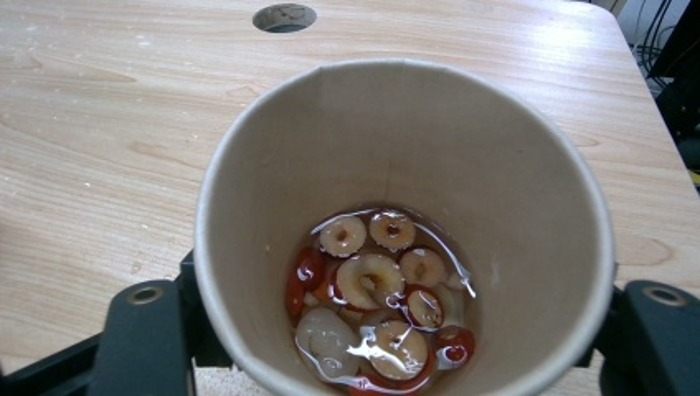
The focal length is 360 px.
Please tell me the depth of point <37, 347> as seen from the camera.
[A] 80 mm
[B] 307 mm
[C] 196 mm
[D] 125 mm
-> D
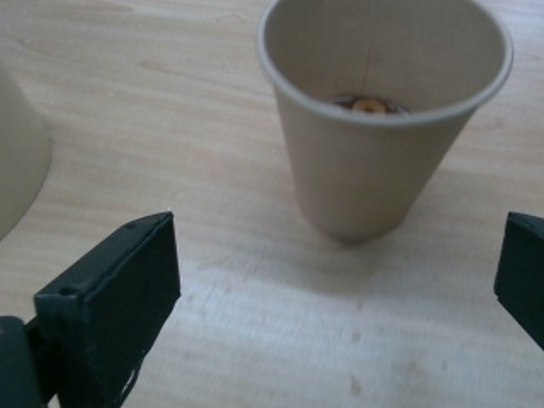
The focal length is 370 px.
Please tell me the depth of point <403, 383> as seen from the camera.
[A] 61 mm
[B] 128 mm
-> B
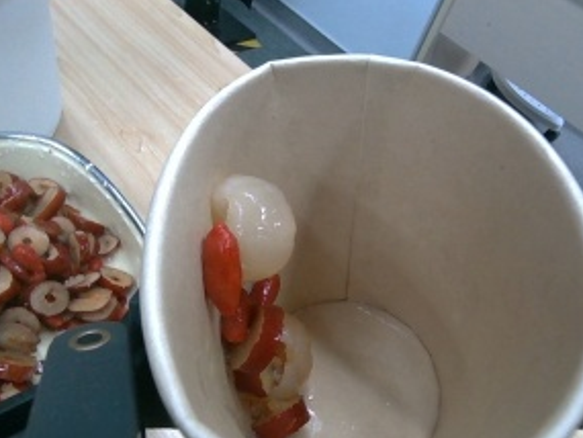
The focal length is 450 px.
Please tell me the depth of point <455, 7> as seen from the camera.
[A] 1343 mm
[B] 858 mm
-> A
